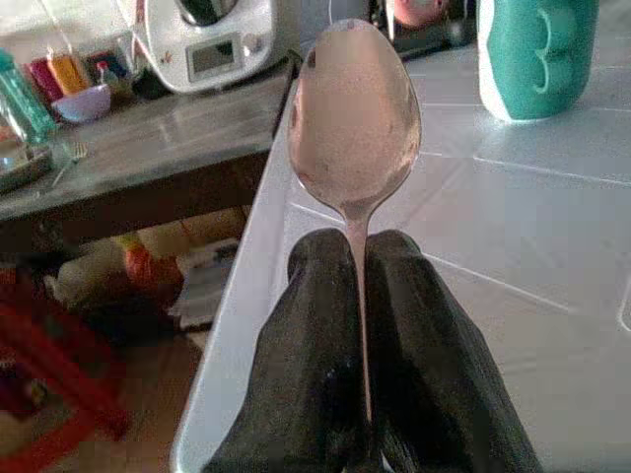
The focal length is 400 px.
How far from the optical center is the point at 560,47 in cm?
26.6

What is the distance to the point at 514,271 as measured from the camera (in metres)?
0.198

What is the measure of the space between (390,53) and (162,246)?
1.112 m

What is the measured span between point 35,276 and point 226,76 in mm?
703

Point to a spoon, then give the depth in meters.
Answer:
[353, 109], 0.118 meters

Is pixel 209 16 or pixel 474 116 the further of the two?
pixel 209 16

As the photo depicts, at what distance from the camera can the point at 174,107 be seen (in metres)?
0.872

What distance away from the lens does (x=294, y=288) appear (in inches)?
2.94

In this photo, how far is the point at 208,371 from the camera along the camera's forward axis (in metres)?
0.177

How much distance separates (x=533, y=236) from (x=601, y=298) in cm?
5.4

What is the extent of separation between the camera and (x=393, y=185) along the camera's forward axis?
0.379 ft

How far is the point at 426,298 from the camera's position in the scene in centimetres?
6.8

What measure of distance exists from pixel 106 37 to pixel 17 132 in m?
0.364

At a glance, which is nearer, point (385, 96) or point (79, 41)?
point (385, 96)

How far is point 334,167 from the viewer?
0.117m

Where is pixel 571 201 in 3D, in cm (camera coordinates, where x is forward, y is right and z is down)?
(24.1, 15.6, -1.8)

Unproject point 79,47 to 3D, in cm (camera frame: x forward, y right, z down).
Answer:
(103.3, -61.0, -47.5)
